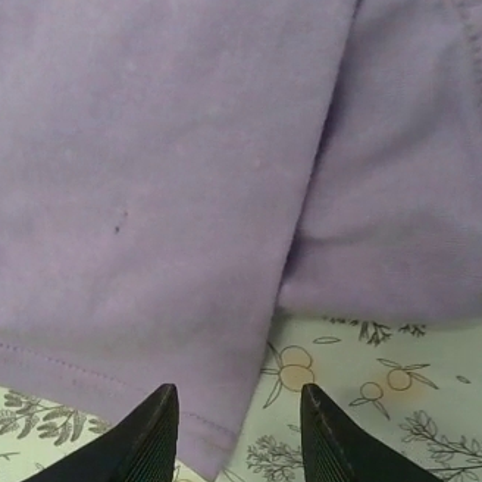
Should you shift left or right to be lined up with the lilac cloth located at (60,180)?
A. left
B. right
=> A
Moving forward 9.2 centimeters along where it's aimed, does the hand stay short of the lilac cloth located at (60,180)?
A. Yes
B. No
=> B
